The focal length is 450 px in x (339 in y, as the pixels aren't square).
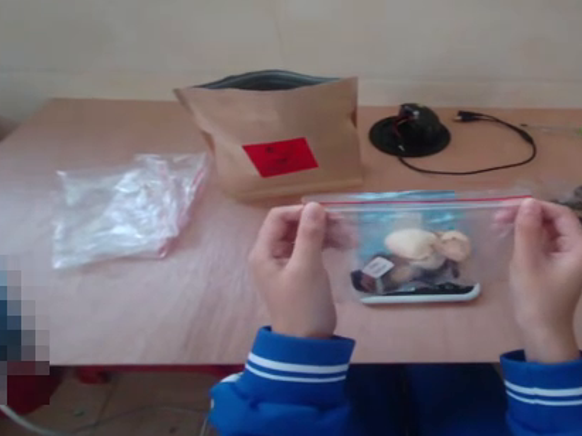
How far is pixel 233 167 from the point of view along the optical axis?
21.81 inches

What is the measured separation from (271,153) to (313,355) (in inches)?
11.09

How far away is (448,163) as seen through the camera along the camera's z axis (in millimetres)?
603

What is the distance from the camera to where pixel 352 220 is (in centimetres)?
32.8

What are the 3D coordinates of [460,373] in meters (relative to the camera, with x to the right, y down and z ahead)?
(0.160, 0.194, 0.429)

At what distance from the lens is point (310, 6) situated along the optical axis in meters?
0.584

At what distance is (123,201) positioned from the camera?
61.9cm

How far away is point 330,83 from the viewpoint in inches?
17.01

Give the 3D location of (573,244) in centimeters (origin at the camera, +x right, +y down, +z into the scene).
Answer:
(19.1, 2.7, 27.8)

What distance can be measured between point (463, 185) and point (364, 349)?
0.283 metres

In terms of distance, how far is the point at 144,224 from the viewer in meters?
0.592

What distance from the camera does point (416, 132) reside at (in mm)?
636

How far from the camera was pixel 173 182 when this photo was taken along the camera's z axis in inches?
24.47

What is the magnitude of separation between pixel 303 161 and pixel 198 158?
21.2cm

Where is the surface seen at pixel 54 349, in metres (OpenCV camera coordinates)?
(-0.205, 0.155, 0.515)
